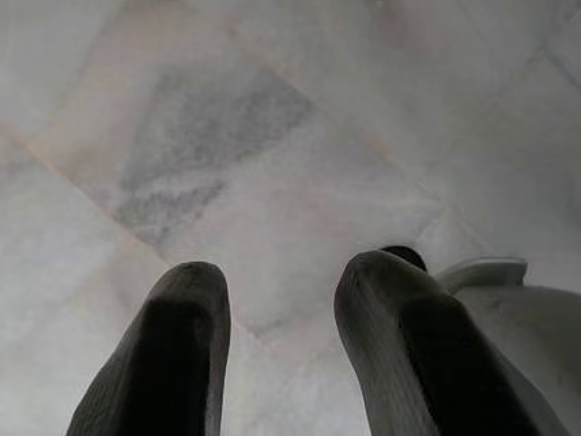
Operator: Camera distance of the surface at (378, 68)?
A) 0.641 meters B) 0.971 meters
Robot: A
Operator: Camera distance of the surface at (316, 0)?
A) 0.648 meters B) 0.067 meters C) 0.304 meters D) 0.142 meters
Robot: A
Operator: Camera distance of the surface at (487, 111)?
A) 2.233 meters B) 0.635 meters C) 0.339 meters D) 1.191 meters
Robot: B
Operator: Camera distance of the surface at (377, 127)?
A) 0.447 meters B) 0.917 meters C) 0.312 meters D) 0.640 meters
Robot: D
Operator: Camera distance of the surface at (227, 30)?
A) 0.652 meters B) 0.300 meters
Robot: A
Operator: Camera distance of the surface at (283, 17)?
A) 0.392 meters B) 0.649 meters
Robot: B
